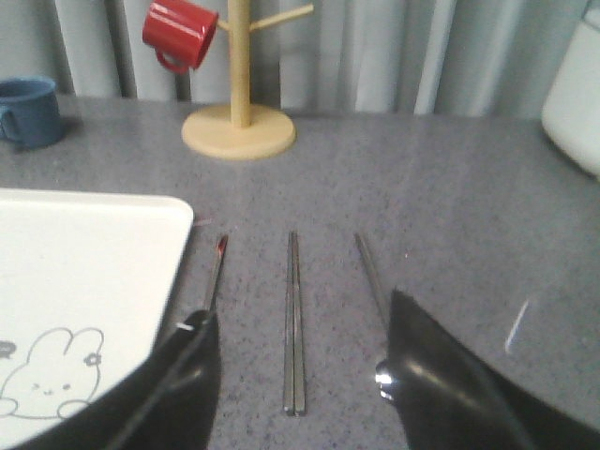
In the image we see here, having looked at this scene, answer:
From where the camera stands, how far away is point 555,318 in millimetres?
382

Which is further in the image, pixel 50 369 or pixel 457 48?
pixel 457 48

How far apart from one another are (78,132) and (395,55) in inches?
17.22

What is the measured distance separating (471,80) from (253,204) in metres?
0.415

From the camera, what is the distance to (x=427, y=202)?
50.6 cm

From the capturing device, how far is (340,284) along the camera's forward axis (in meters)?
0.399

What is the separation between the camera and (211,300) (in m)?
0.370

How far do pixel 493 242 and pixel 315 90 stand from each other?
13.94 inches

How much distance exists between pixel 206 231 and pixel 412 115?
0.391 m

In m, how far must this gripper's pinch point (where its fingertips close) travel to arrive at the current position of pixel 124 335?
0.266

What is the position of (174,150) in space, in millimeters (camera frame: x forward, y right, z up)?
(561, -149, 77)

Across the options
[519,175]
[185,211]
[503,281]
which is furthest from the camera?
[519,175]

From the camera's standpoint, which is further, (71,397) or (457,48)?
(457,48)

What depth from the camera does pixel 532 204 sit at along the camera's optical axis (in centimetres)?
51.4

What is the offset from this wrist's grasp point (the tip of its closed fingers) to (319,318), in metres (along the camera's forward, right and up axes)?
(0.251, 0.014, -0.051)

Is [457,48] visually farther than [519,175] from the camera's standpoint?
Yes

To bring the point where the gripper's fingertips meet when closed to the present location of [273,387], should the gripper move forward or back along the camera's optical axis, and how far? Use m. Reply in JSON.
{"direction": "forward", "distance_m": 0.200}

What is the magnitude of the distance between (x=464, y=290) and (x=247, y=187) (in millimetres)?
245

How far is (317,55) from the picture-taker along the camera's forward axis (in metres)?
0.656

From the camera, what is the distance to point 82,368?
12.51 inches

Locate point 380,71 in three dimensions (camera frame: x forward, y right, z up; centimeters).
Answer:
(66.6, 11.9, 20.5)

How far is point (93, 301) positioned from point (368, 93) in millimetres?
485

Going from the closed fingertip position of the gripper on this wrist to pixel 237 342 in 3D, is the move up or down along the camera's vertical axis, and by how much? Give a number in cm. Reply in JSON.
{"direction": "down", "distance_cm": 6.4}

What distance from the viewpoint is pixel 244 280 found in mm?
394

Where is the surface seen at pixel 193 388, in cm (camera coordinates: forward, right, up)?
(9.2, -2.0, -3.4)

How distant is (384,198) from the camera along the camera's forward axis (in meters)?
0.507

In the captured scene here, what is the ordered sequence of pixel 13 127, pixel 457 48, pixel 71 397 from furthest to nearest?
1. pixel 457 48
2. pixel 13 127
3. pixel 71 397
